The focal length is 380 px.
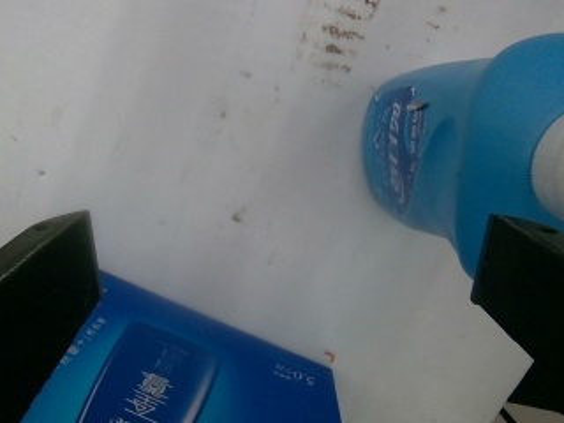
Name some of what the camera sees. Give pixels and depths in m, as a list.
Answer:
- blue box (173, 371): 0.229 m

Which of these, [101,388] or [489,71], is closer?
[489,71]

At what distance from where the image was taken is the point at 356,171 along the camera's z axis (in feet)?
0.92

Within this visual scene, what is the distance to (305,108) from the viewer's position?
10.67 inches

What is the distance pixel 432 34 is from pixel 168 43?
17.8 cm

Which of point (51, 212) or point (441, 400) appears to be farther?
point (441, 400)

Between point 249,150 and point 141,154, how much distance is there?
81 millimetres

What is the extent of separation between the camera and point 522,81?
0.368 feet

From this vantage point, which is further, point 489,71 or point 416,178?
point 416,178

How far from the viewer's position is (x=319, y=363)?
315mm

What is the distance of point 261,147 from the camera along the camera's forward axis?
277mm

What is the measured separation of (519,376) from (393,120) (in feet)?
0.81

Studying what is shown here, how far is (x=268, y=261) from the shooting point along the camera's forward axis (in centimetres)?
29.6

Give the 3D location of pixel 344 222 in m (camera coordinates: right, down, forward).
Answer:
(0.046, 0.008, 0.289)

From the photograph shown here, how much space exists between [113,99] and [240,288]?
0.17m

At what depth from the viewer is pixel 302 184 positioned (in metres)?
0.28

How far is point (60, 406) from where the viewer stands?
0.17 m

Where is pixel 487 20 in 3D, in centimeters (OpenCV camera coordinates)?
(13.2, -12.4, 25.9)
